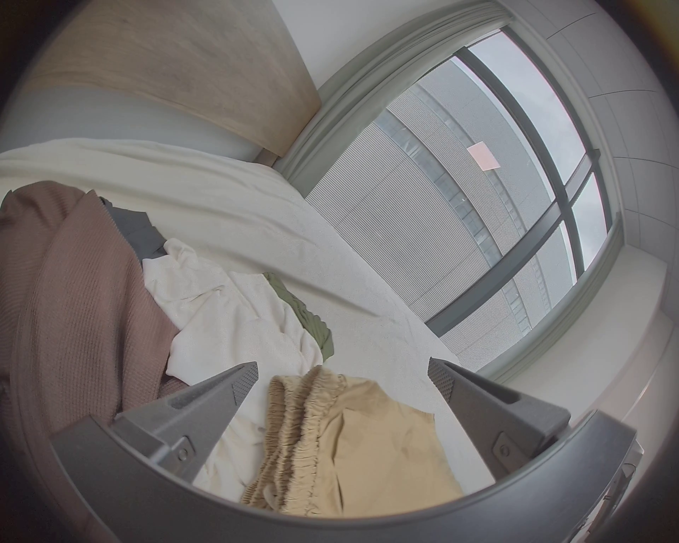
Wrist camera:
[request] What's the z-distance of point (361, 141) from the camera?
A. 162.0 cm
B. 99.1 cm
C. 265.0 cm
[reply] B. 99.1 cm
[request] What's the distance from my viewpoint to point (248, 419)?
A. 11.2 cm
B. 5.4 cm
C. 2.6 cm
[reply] A. 11.2 cm
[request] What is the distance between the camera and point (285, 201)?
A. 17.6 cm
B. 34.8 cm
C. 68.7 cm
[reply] C. 68.7 cm
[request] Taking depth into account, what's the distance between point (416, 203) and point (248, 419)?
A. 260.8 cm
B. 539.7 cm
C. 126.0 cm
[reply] C. 126.0 cm
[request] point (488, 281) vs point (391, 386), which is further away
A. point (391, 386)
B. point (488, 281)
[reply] B. point (488, 281)
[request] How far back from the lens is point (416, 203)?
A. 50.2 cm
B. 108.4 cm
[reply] B. 108.4 cm
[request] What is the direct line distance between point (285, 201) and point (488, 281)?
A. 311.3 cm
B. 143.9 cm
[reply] B. 143.9 cm
